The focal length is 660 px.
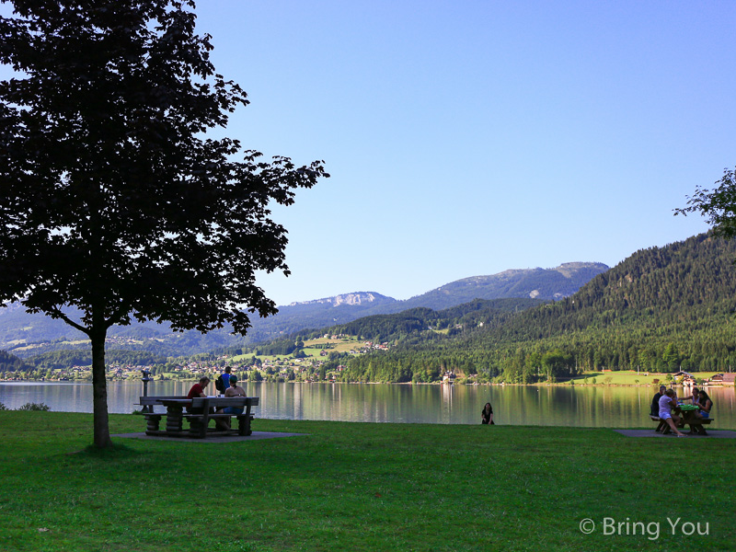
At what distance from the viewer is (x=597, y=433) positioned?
71.2ft

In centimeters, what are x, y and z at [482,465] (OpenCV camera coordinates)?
(231, 383, 1339)

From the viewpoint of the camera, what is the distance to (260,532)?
7.77 m

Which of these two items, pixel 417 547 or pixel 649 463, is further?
pixel 649 463

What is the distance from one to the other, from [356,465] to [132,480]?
4325mm

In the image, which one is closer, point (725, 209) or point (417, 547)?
point (417, 547)

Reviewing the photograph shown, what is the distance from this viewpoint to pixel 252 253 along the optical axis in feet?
49.1

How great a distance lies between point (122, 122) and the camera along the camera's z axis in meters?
14.3

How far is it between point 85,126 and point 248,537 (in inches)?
404

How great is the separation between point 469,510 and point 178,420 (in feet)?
38.0

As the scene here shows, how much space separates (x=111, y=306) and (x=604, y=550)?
35.6ft

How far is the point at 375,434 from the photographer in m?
20.7

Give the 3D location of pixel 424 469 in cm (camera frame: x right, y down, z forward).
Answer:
(110, 378, 1294)

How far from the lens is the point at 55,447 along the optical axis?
1565 cm

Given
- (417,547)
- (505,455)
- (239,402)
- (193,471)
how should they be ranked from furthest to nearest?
(239,402)
(505,455)
(193,471)
(417,547)

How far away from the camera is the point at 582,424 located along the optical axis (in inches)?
2611

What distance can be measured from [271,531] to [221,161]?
8991 millimetres

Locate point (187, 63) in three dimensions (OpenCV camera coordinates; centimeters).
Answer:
(-411, -484, 1506)

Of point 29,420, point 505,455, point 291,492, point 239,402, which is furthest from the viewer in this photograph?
point 29,420

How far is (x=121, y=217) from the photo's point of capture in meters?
13.9

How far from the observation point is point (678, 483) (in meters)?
11.6

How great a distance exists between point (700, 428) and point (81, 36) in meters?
21.4

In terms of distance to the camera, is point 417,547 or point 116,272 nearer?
point 417,547
